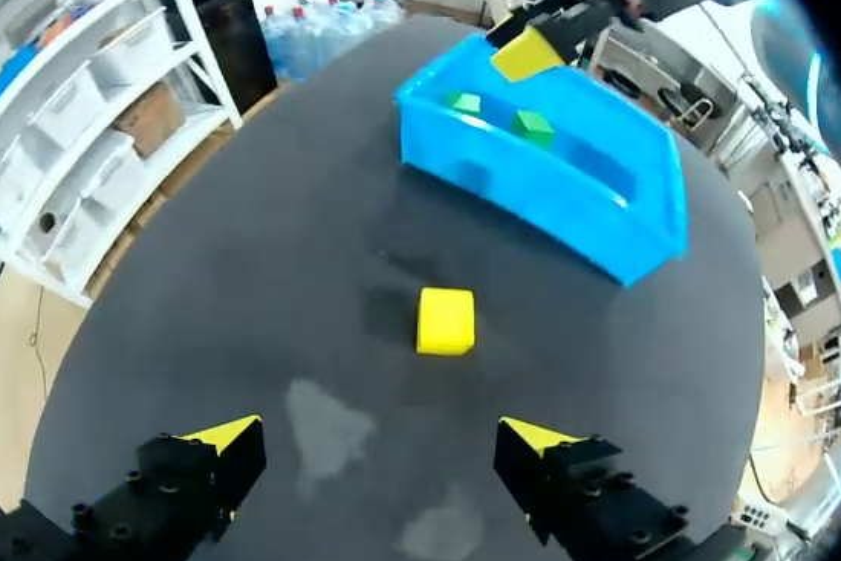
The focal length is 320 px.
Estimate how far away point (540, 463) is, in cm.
7.6
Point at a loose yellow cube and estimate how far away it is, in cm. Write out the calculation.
Position in the image: (444, 321)
Opposite edges: (418, 321), (474, 321)
Size in the image = 474 − 418 = 56 px
Actual size ≈ 3.2 cm
Distance = focal length × actual size ÷ size in the image = 320 × 3.2 ÷ 56 = 18.3 cm
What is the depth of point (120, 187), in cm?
91.1
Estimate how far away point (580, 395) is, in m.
0.186
